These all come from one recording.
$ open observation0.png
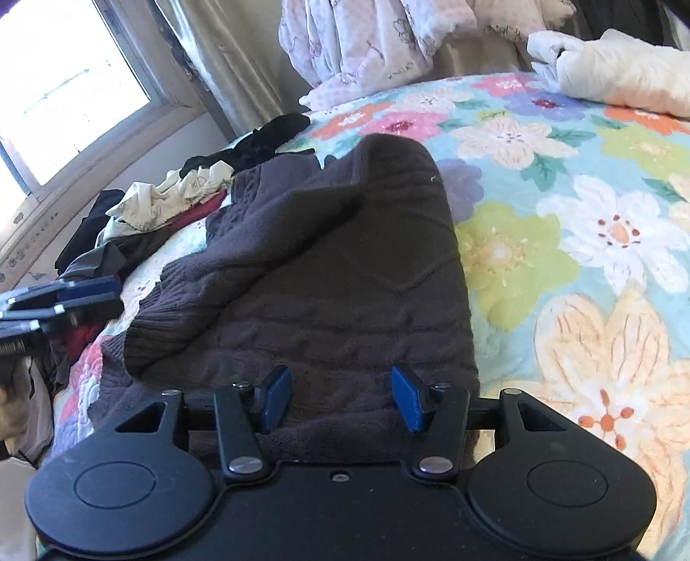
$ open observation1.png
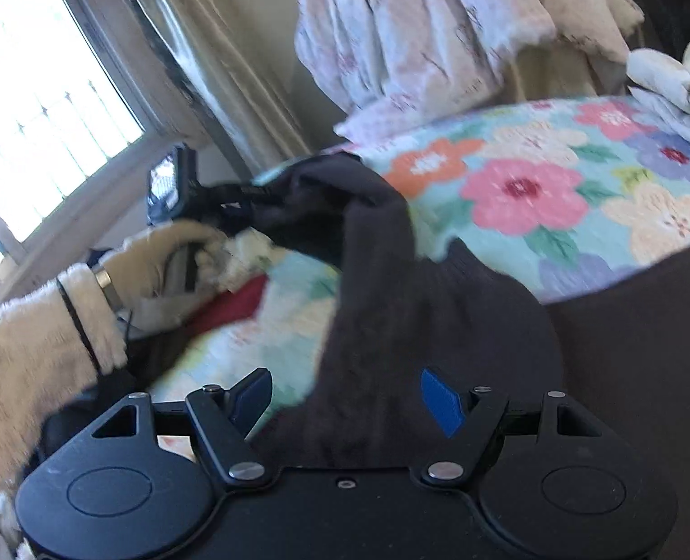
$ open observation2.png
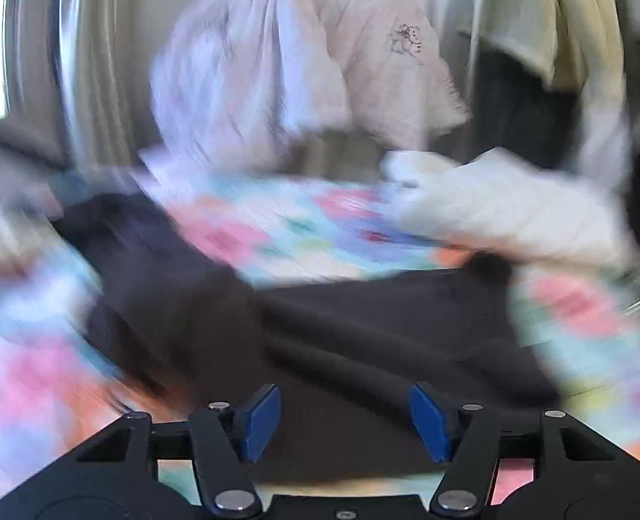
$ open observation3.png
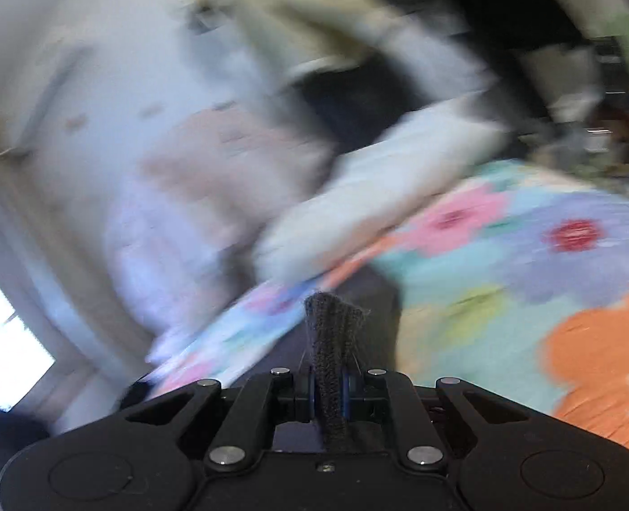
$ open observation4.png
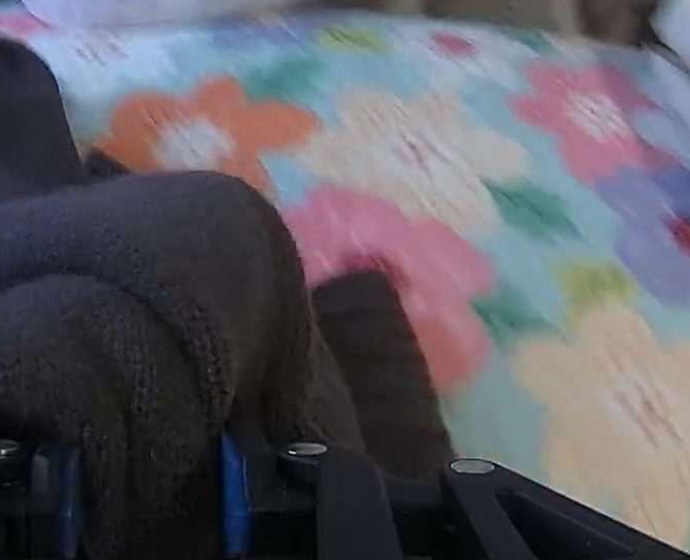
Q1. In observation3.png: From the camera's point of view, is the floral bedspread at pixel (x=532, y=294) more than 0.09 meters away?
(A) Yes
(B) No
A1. A

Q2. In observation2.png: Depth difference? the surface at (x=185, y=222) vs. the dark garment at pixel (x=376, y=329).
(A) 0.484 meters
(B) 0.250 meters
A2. B

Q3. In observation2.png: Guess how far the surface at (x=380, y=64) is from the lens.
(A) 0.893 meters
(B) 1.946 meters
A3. A

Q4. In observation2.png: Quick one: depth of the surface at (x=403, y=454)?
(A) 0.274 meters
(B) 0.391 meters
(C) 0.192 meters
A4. A

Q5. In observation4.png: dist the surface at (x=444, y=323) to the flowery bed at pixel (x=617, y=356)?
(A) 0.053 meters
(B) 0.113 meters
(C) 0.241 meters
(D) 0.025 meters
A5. B

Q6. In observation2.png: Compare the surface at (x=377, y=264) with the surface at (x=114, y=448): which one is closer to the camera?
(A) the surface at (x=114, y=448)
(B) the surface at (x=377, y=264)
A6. A

